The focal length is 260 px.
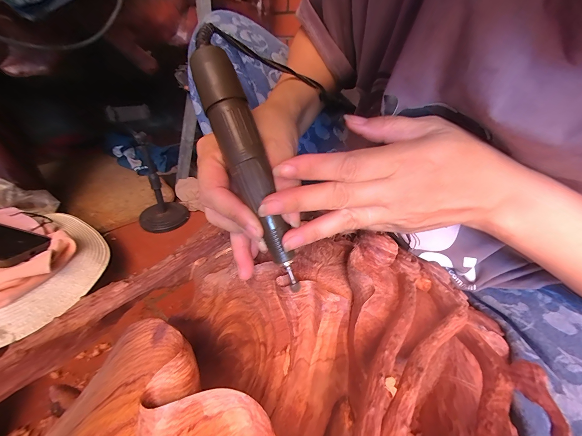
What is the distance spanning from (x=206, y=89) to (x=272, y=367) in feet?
0.579

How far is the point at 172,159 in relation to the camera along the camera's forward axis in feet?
2.936

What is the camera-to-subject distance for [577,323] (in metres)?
0.216

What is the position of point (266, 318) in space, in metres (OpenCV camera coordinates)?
(-0.017, 0.071, 0.184)

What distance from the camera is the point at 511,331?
0.738ft

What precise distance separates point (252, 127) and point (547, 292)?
303 millimetres

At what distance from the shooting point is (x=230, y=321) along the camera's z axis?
0.195m

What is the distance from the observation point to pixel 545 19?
0.131 meters

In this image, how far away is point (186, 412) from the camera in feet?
0.350

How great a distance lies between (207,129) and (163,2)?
371 mm

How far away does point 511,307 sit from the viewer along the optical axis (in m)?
0.246

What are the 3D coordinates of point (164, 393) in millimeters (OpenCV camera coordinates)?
(-56, 78, 115)

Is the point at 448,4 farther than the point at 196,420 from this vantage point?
Yes

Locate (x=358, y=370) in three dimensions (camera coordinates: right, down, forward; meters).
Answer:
(0.044, 0.098, 0.168)

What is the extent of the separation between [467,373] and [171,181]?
0.772 metres

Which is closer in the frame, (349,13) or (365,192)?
(365,192)

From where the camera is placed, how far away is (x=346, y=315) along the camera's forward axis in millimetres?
183

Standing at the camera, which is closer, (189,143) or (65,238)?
(65,238)

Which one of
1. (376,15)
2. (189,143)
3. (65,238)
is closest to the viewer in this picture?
(376,15)

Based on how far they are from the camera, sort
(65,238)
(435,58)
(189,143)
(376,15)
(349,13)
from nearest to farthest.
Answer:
(435,58) < (376,15) < (349,13) < (65,238) < (189,143)

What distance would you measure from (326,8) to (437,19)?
15.0 centimetres

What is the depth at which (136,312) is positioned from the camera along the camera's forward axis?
423mm

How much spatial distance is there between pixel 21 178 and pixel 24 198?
188 mm
